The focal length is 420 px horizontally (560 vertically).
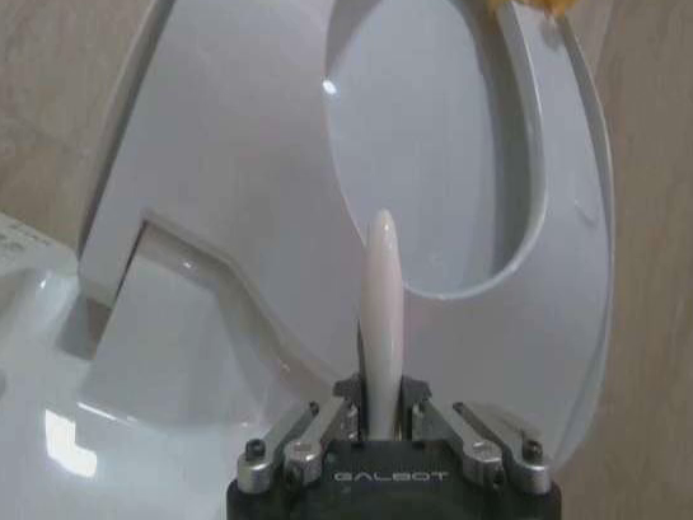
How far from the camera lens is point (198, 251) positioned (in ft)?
0.918

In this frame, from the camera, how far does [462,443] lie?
0.132 m

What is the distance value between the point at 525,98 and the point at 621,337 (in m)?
0.424

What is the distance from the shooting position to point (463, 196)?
395 mm

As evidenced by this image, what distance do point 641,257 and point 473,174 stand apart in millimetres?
449

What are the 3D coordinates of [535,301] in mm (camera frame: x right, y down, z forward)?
(161, 27, 345)

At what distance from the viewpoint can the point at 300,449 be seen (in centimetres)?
13.2

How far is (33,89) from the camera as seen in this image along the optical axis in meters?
0.535

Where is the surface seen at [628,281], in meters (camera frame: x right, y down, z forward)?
(0.469, 0.027, 0.666)

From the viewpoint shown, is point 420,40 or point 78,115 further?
point 78,115

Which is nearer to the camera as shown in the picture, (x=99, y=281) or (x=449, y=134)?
(x=99, y=281)

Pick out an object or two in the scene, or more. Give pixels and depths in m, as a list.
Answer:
- toilet brush [382, 290]: 0.187 m

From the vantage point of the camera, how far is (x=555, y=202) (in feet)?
1.205

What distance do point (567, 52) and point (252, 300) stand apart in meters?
0.393

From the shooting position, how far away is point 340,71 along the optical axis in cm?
37.4

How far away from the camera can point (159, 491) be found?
0.789ft

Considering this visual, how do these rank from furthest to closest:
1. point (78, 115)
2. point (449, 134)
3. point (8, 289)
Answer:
point (78, 115)
point (449, 134)
point (8, 289)

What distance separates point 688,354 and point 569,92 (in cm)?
35.7
